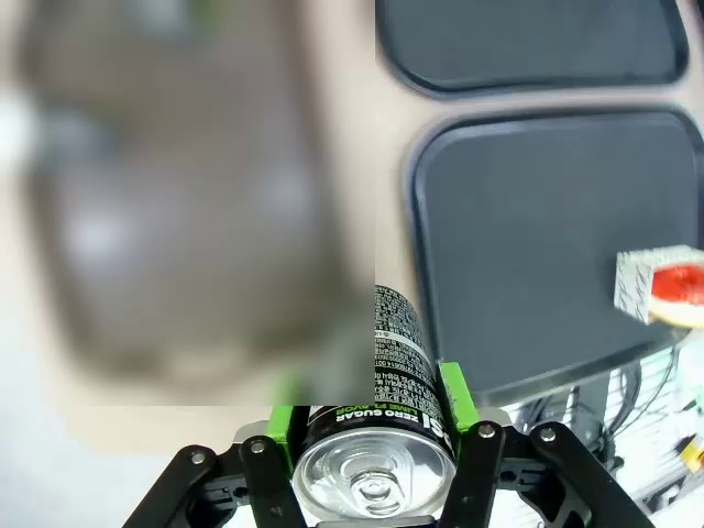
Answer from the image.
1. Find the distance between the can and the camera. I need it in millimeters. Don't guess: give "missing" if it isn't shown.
102 millimeters or so.
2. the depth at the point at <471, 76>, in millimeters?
The depth is 278 millimeters.
